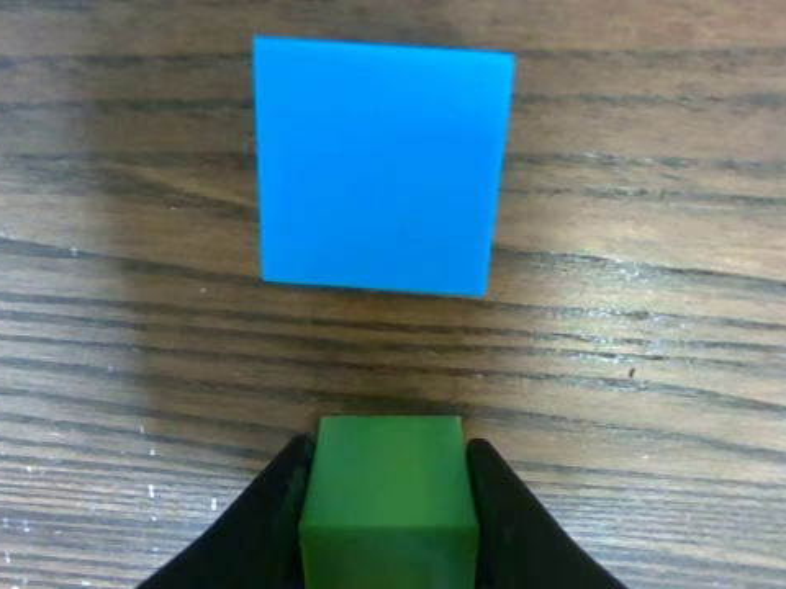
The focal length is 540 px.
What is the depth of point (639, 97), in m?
0.079
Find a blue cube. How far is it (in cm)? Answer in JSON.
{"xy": [382, 164], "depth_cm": 5.8}
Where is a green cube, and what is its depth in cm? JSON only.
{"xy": [383, 476], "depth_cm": 8.4}
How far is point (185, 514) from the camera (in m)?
0.111
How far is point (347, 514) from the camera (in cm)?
7.6
